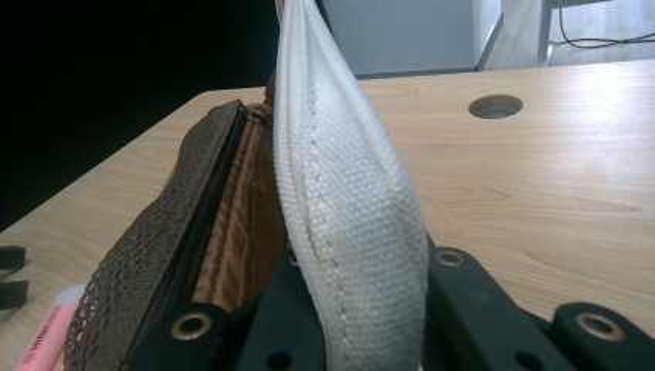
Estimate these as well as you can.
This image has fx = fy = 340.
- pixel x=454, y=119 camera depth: 13 inches.
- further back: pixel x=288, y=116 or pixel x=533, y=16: Pixel x=533, y=16.
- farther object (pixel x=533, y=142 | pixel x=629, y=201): Pixel x=533, y=142.
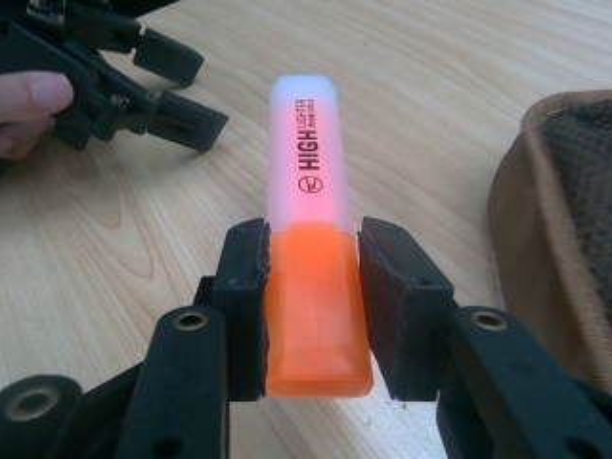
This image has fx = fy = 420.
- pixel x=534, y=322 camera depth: 6 inches.
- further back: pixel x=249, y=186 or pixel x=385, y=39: Pixel x=385, y=39.
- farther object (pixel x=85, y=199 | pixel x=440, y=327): Pixel x=85, y=199.
